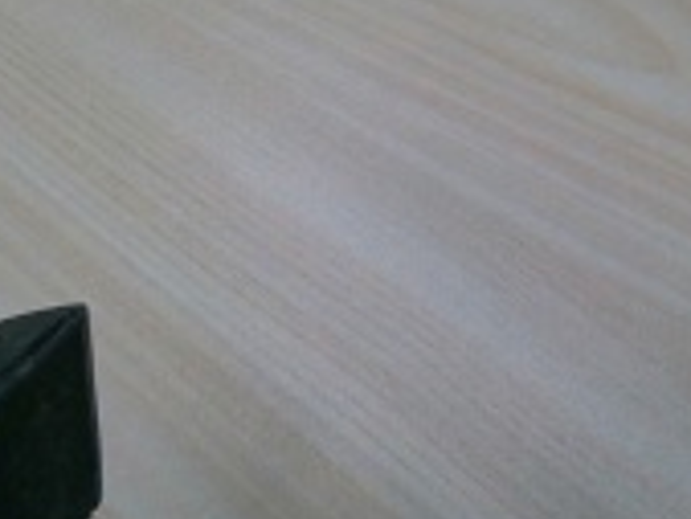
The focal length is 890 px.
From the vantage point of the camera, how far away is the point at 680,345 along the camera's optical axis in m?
0.142

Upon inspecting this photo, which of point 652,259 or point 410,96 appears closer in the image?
point 652,259

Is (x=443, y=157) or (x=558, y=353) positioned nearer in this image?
(x=558, y=353)

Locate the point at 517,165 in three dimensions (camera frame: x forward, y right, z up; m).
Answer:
(0.166, 0.033, 0.018)

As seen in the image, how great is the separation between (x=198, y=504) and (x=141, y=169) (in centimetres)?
6.9

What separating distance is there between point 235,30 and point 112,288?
0.065m

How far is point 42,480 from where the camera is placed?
3.13 inches

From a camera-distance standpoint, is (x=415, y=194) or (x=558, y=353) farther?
(x=415, y=194)

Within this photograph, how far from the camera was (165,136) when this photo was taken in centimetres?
17.9

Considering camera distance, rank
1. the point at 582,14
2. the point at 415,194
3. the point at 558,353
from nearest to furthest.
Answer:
the point at 558,353, the point at 415,194, the point at 582,14

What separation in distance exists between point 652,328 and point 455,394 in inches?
1.37

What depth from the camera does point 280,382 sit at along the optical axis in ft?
0.485

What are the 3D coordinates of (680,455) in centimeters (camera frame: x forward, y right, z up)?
(13.2, 5.2, -3.0)

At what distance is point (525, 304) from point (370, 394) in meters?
0.031

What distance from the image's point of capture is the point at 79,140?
0.596ft

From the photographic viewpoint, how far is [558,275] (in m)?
0.152

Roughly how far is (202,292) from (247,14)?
7.0cm

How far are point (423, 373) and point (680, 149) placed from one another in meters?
0.067

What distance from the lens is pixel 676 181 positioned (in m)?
0.160

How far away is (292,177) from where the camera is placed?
0.558 feet

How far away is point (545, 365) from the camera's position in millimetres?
143

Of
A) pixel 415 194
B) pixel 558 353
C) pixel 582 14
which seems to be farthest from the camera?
pixel 582 14

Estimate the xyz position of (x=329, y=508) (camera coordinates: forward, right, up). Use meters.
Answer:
(0.135, -0.002, -0.038)
